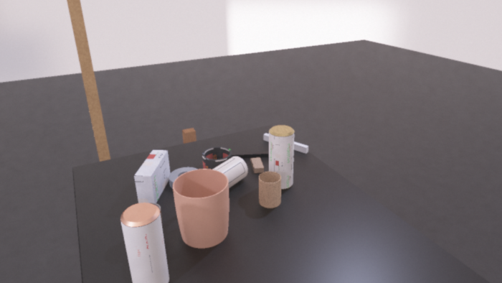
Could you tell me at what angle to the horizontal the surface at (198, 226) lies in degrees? 87 deg.
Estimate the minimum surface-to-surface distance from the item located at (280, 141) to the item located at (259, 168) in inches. 1.5 inches.
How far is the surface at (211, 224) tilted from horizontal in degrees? 87 deg.
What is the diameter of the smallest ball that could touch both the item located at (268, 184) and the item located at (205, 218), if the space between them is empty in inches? 3.4 inches.
